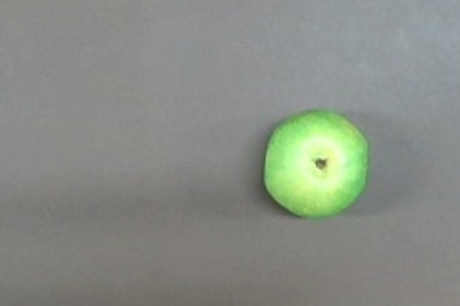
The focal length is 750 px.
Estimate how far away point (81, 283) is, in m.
0.61
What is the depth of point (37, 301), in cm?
61.6
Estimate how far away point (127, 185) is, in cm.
59.6
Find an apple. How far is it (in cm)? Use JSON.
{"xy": [316, 164], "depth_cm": 52.5}
